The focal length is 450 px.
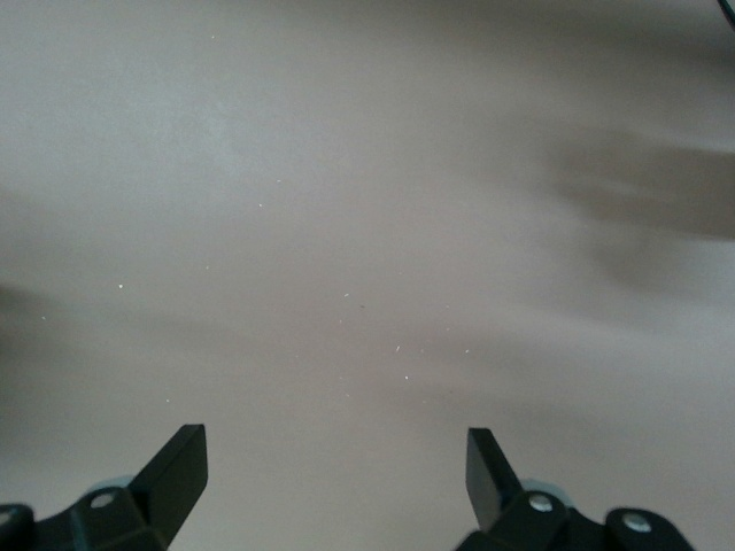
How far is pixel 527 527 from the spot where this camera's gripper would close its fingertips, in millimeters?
81

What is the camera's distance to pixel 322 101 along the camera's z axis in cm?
48.8

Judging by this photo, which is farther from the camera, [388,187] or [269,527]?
[269,527]

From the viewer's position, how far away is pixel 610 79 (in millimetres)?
479

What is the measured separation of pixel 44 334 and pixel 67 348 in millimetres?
31

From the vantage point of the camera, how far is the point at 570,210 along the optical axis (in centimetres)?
49.7

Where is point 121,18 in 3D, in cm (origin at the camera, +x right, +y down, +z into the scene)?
(-27.2, -28.3, 48.1)

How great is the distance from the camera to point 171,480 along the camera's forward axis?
12.3cm

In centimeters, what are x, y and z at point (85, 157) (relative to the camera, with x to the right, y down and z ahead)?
(-32.4, -13.6, 50.0)

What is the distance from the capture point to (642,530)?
9.2cm

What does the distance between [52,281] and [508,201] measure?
538 mm

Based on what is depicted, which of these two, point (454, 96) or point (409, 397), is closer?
point (454, 96)

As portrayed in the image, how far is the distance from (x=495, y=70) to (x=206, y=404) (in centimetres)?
50.8

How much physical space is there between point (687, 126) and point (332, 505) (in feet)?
1.97

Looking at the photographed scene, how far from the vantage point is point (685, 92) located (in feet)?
1.57

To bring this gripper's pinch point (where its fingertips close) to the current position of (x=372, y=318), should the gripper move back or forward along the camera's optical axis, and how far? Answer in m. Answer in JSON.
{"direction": "forward", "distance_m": 0.353}

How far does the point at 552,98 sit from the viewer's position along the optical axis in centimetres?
48.2

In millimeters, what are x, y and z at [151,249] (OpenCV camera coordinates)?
(-254, -32, 512)

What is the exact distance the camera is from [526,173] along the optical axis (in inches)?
19.41

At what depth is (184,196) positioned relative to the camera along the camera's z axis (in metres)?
0.50

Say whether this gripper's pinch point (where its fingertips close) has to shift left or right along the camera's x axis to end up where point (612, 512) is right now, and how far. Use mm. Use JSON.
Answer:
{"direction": "right", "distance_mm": 66}

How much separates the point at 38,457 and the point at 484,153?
0.65 metres

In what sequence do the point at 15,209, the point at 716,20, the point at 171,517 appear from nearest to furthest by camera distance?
the point at 171,517 < the point at 716,20 < the point at 15,209

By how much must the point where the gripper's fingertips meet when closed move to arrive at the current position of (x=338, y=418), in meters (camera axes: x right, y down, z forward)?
(-0.028, 0.110, 0.370)

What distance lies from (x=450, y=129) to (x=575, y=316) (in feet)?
0.84

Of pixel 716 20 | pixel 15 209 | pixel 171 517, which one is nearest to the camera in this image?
pixel 171 517

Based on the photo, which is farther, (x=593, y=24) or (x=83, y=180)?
(x=83, y=180)
